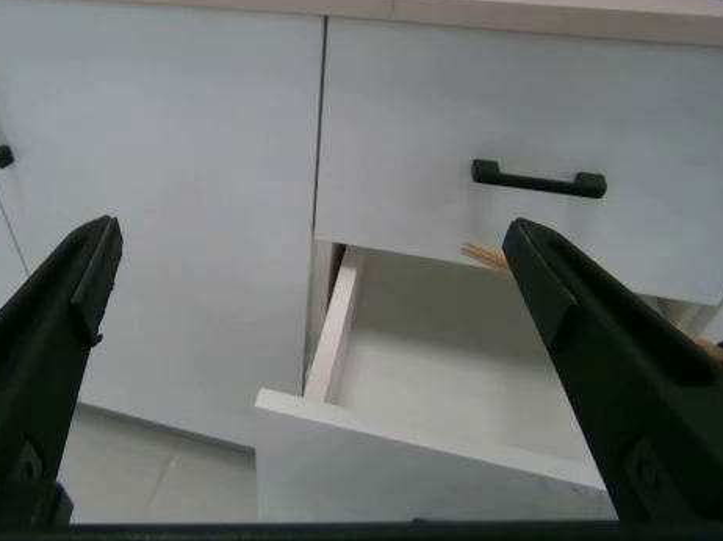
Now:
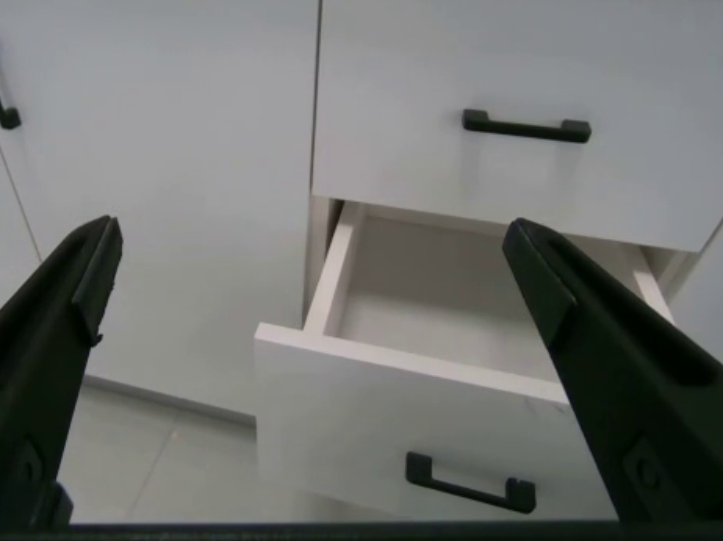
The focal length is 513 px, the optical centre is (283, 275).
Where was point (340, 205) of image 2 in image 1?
[342, 249]
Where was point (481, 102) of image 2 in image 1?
[489, 153]
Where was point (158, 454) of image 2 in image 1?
[157, 484]
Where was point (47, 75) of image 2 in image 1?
[41, 115]
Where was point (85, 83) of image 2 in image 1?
[79, 123]
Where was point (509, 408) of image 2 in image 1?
[521, 487]
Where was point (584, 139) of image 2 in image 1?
[599, 195]
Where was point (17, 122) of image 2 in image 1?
[10, 160]
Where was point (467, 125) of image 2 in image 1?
[476, 177]
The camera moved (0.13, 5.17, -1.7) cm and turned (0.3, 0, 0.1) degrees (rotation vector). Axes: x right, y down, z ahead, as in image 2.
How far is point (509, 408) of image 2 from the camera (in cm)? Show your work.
Match in image 1: (521, 487)
Lens distortion: small
With the camera's turn undone = (521, 487) rotated by (-0.3, 0, -0.1) degrees = (522, 490)
Disparity in y = 490 - 408 = 82 px
Pixels from centre = 490 - 275 = 215 px
Depth = (focal length · move down - pixels from centre · move ahead) / disparity = (513 · 5.17 - 215 · (-1.7)) / 82 = (2652.21 - (-365.5)) / 82 = 3017.71 / 82 = 36.8 cm
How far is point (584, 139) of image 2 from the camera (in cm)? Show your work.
Match in image 1: (599, 195)
Lens distortion: small
With the camera's turn undone = (599, 195) rotated by (-0.3, 0, -0.1) degrees = (599, 197)
Disparity in y = 197 - 139 = 58 px
Pixels from centre = 197 - 275 = -78 px
Depth = (focal length · move down - pixels from centre · move ahead) / disparity = (513 · 5.17 - (-78) · (-1.7)) / 58 = (2652.21 - 132.6) / 58 = 2519.61 / 58 = 43.4 cm
